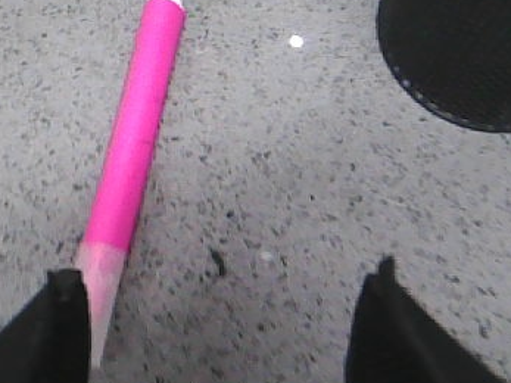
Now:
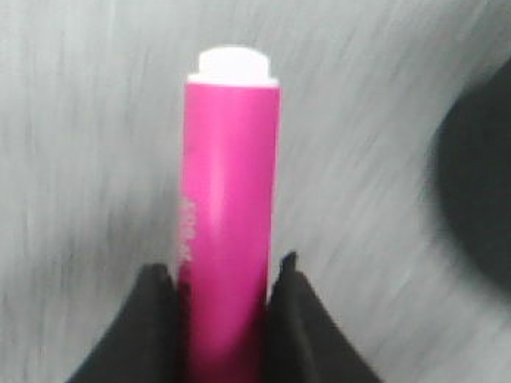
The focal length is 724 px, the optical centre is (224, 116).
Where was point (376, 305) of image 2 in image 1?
[325, 79]
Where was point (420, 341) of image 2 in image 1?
[355, 112]
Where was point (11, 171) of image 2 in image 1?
out of view
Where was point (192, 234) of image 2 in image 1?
moved
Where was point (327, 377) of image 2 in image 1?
on the gripper
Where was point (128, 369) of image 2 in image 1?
on the gripper
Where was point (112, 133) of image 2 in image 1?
out of view
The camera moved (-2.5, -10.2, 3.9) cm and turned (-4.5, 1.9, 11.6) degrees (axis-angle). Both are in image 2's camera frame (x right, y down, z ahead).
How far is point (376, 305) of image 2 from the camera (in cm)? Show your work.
In image 1: (325, 79)
Lens distortion: small
With the camera's turn undone = (325, 79) rotated by (4.5, -1.9, -11.6) degrees = (286, 5)
Shift in y = 5 − 305 = -300 px
Pixels from centre = 5 − 116 = -111 px
Depth = (focal length × move down − pixels from centre × move ahead) / shift = (724 × (-10.2) − (-111) × 3.9) / (-300) = (-7384.8 − (-432.9)) / (-300) = -6951.9 / (-300) = 23.2 cm
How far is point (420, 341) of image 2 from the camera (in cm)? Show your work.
In image 1: (355, 112)
Lens distortion: small
With the camera's turn undone = (355, 112) rotated by (4.5, -1.9, -11.6) degrees = (322, 32)
Shift in y = 32 − 341 = -309 px
Pixels from centre = 32 − 116 = -84 px
Depth = (focal length × move down − pixels from centre × move ahead) / shift = (724 × (-10.2) − (-84) × 3.9) / (-309) = (-7384.8 − (-327.6)) / (-309) = -7057.2 / (-309) = 22.8 cm
